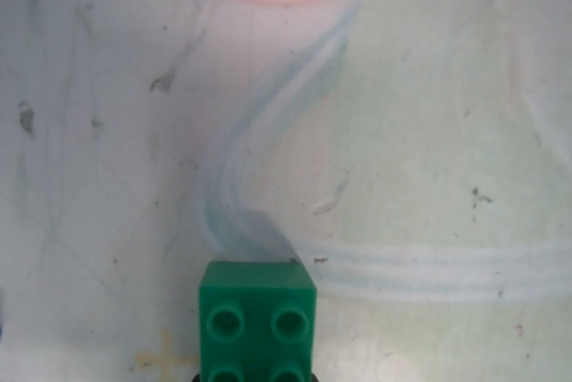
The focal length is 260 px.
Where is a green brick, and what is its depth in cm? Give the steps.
Position in the image: (255, 297)
Edge pixels: (201, 354), (311, 354)
Size in the image = 311 - 201 = 110 px
True size: about 3.0 cm
Depth = focal length * true size / size in the image = 260 * 3.0 / 110 = 7.1 cm
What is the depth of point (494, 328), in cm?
9.5
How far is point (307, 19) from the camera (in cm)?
7.6
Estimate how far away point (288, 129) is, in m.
0.08
